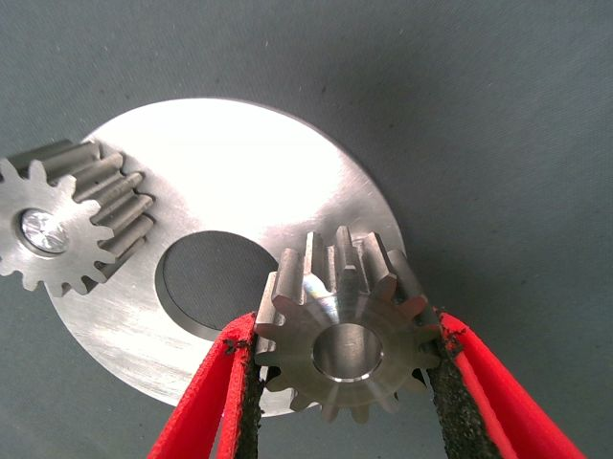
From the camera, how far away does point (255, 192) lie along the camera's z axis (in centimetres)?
12.0

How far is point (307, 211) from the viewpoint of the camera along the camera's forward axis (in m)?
0.122

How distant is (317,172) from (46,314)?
0.132 m

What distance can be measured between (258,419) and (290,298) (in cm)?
2.9

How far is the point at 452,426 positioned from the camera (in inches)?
3.05

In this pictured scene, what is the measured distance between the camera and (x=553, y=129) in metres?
0.115

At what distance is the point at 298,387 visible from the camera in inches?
3.36

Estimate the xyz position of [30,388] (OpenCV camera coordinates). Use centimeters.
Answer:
(-13.4, 7.3, 17.5)

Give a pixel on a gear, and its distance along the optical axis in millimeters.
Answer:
[345, 328], 87 millimeters

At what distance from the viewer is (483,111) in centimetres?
11.3

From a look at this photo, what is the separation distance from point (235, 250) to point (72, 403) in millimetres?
124

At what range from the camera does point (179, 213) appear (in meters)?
0.124

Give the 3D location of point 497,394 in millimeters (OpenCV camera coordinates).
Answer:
(35, 29, 68)

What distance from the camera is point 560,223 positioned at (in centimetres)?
12.8

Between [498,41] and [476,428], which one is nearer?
[476,428]

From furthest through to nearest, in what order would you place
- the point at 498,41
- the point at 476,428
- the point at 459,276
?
1. the point at 459,276
2. the point at 498,41
3. the point at 476,428

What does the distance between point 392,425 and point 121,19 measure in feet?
0.639

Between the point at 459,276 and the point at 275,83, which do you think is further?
the point at 459,276
